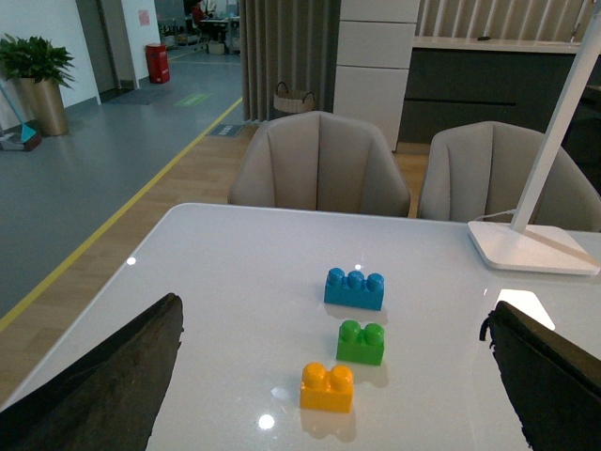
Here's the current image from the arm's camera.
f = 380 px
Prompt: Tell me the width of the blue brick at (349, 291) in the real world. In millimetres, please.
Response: That'd be about 63 mm.

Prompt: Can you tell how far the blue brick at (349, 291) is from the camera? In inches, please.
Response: It's roughly 23.6 in from the lens.

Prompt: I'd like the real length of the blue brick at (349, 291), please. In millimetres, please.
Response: It's 90 mm long.

